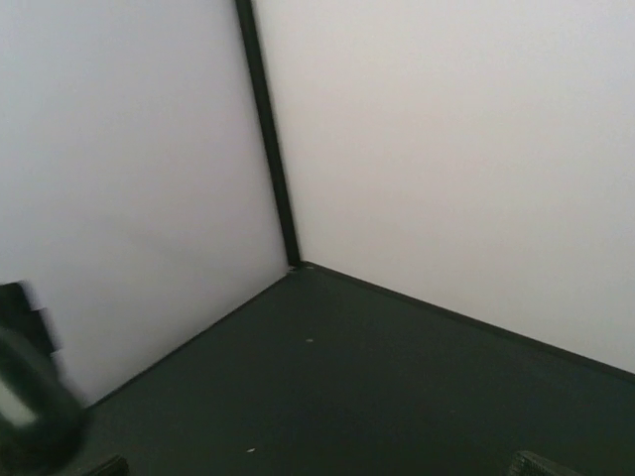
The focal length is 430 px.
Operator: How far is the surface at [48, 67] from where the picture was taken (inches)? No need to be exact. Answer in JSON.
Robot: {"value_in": 24}
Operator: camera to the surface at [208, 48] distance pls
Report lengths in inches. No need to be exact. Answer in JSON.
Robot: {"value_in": 31}
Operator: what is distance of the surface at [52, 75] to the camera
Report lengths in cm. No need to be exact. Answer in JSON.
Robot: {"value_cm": 61}
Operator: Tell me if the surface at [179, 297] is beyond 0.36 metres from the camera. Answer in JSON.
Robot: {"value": true}
